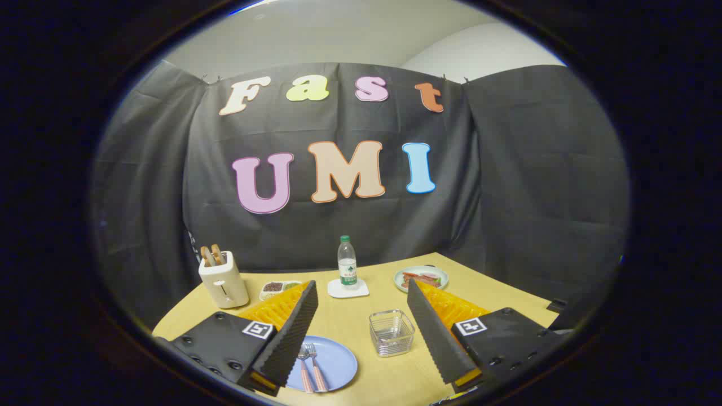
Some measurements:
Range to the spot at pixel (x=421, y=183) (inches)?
approximately 35.1in
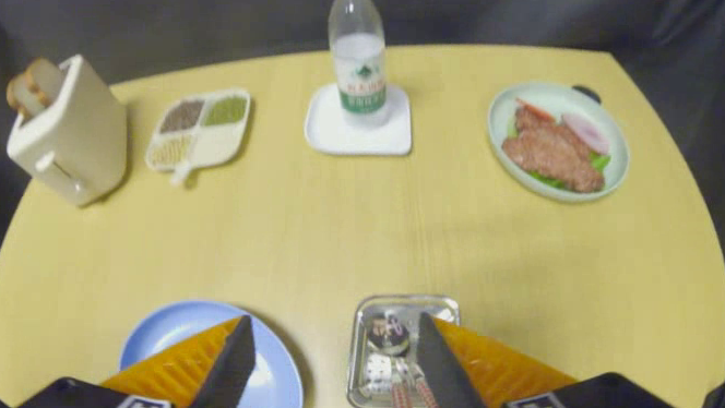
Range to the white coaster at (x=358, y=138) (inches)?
approximately 17.9in
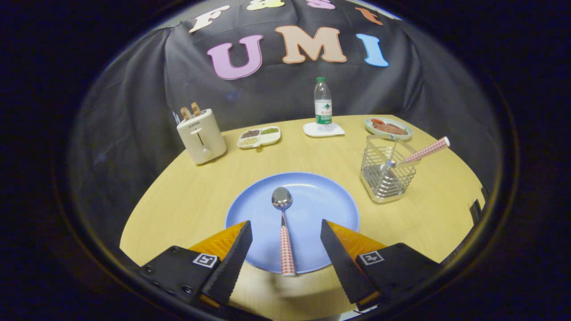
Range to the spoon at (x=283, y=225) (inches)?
approximately 7.9in
